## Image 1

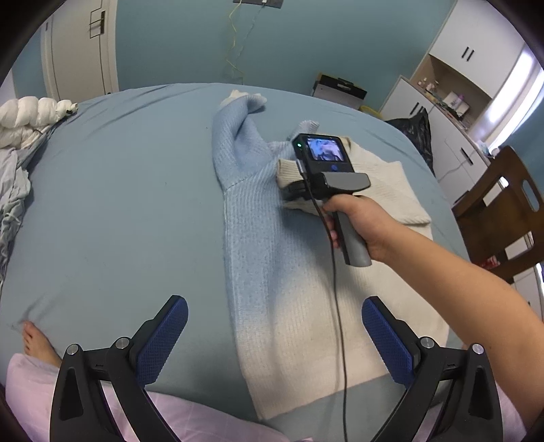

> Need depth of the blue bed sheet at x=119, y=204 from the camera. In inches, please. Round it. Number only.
14
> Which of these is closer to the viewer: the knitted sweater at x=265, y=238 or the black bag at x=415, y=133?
knitted sweater
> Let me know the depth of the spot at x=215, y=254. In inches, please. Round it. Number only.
14
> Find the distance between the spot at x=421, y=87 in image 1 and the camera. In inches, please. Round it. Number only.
51
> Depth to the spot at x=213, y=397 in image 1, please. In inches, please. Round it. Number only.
9
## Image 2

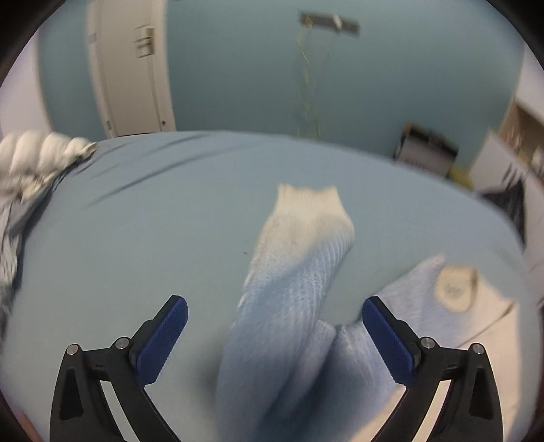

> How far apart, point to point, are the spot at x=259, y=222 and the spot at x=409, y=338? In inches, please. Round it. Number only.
13
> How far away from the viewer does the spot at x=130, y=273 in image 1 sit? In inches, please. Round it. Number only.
12
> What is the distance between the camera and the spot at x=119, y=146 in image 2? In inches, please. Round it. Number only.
21
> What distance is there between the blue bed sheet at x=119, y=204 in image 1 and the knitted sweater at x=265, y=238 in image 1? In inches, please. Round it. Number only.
13
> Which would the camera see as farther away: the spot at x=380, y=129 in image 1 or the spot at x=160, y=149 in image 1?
spot at x=380, y=129 in image 1
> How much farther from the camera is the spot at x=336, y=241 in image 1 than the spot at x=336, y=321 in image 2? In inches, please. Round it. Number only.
2
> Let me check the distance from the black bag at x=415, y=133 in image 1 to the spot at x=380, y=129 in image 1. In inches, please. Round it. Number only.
26
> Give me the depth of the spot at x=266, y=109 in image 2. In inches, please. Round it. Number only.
51
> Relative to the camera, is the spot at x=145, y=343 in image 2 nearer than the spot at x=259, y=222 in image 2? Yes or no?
Yes
